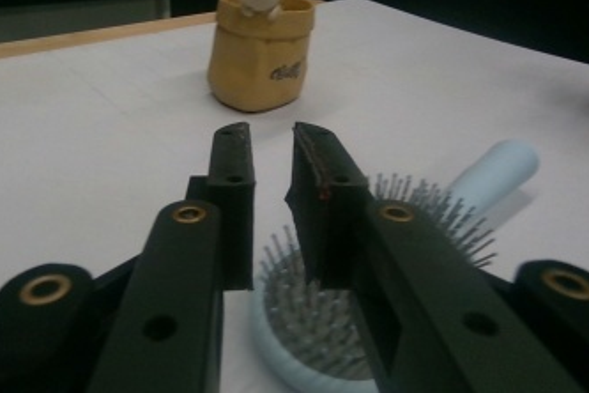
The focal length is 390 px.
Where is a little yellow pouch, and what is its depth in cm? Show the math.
Location: (260, 48)
Edge pixels: (251, 110), (265, 14)
Size in the image = sqrt((265 - 251)^2 + (110 - 14)^2) = 97 px
Actual size ≈ 7.1 cm
Distance from the camera = focal length * actual size / size in the image = 390 * 7.1 / 97 = 28.5 cm
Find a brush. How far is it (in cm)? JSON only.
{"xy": [305, 330], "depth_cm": 13.4}
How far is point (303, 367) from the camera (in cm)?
13.4
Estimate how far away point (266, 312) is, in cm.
14.8
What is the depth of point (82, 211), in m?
0.208
